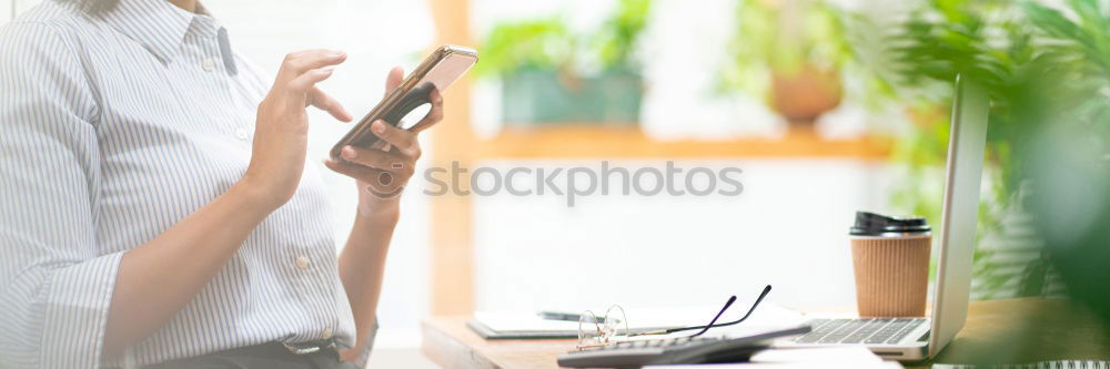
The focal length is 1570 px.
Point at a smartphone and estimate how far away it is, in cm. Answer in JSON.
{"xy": [411, 96], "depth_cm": 150.7}
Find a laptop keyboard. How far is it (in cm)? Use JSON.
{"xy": [860, 330], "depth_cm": 147.7}
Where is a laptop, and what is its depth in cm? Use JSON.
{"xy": [950, 254], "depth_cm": 126.8}
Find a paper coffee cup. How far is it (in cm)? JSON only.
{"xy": [890, 265], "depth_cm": 162.1}
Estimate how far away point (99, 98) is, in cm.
138.9
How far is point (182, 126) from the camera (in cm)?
144.4
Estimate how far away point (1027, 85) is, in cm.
87.0
